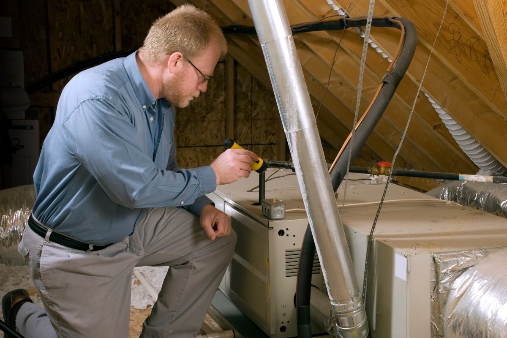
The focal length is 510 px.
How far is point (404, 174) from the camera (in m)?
1.688
